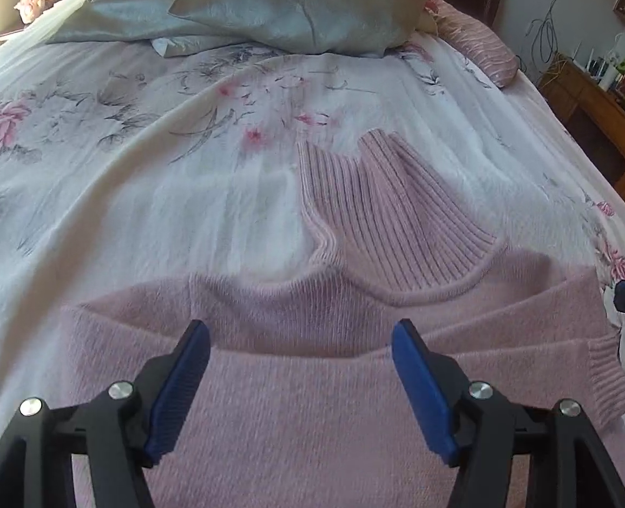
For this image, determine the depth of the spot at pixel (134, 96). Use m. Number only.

0.332

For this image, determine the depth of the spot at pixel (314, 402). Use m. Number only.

0.166

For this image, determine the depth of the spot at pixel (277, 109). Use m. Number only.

0.327

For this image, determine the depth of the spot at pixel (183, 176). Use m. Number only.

0.247

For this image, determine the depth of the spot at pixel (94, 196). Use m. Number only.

0.202

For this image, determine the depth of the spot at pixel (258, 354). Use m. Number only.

0.192

